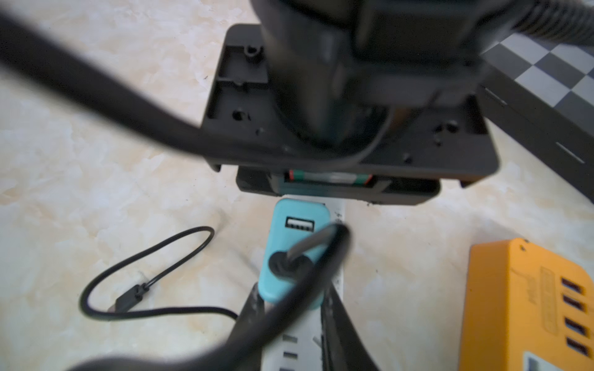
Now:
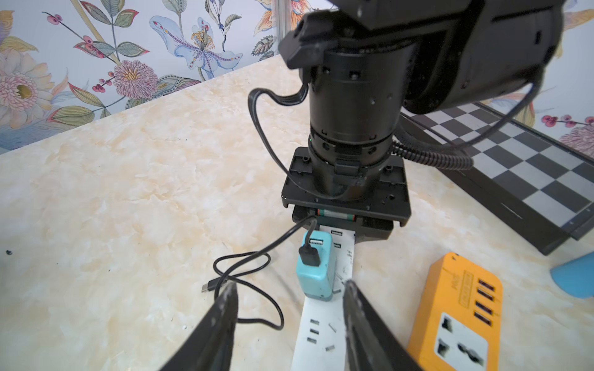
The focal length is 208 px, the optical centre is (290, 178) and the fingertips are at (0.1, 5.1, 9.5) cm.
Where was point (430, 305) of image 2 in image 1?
[504, 340]
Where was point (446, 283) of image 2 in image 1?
[520, 294]
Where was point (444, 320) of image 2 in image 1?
[529, 364]
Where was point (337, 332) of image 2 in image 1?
out of view
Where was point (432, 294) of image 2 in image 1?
[503, 318]
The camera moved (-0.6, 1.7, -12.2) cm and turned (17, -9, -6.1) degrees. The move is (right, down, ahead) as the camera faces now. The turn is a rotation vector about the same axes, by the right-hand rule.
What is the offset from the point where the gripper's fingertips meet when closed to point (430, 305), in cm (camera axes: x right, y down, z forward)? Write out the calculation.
In image 1: (504, 340)
Lens distortion: small
With the camera's turn undone = (504, 340) rotated by (-17, 9, 6.1) degrees = (687, 603)
Parallax in y = 603 - 305 = 298 px
Pixels from centre = 603 - 178 = 425 px
Depth = (focal length * move down - pixels from centre * move ahead) / parallax = (208 * 1.7 - 425 * (-12.2)) / 298 = (353.6 - (-5185)) / 298 = 5538.6 / 298 = 18.6 cm
Right of the camera: about 12.7 cm
Down from the camera: about 10.7 cm
Offset = (right, down, depth) - fingertips = (12.7, 10.7, 18.6) - (0.1, 5.1, 9.5) = (12.6, 5.6, 9.1) cm
Would closing now pinch that exact spot? no
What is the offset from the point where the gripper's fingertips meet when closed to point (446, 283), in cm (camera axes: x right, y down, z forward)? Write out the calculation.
In image 1: (520, 294)
Lens distortion: small
With the camera's turn undone = (520, 294) rotated by (-17, 9, 6.1) degrees = (690, 497)
Parallax in x = 690 - 446 = 244 px
Pixels from centre = 690 - 290 = 400 px
Depth = (focal length * move right - pixels from centre * move ahead) / parallax = (208 * (-0.6) - 400 * (-12.2)) / 244 = (-124.8 - (-4880)) / 244 = 4755.2 / 244 = 19.5 cm
Right of the camera: about 14.8 cm
Down from the camera: about 9.2 cm
Offset = (right, down, depth) - fingertips = (14.8, 9.2, 19.5) - (0.1, 5.1, 9.5) = (14.7, 4.1, 10.0) cm
Would closing now pinch that exact spot? no
